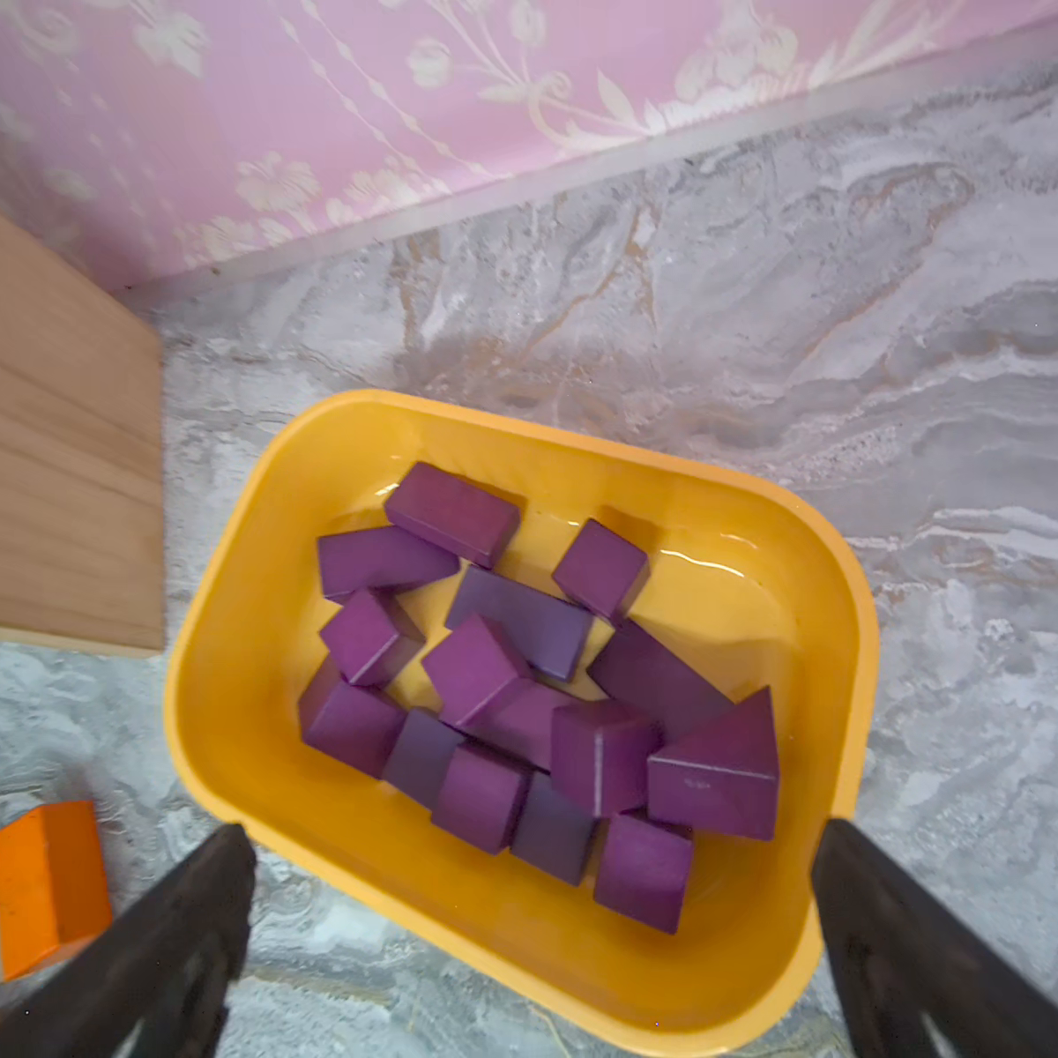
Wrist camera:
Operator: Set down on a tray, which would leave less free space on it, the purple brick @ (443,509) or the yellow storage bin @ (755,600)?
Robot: The yellow storage bin.
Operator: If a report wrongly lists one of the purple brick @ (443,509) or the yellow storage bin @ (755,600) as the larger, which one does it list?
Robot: The purple brick.
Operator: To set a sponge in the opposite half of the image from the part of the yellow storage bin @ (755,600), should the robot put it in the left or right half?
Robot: Left.
